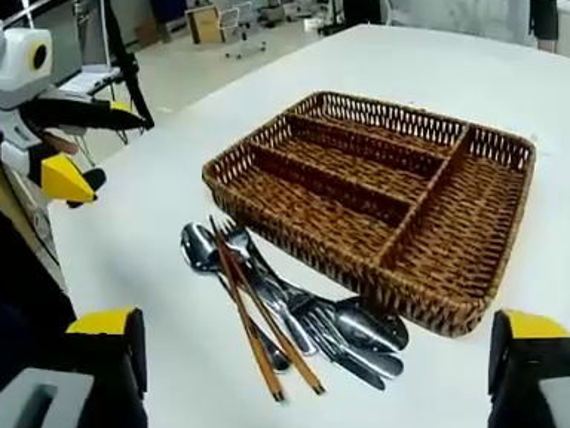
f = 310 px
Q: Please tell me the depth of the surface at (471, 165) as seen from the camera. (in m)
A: 0.349 meters
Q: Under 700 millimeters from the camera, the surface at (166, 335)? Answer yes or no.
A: yes
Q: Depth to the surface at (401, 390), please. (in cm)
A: 21.0 centimeters
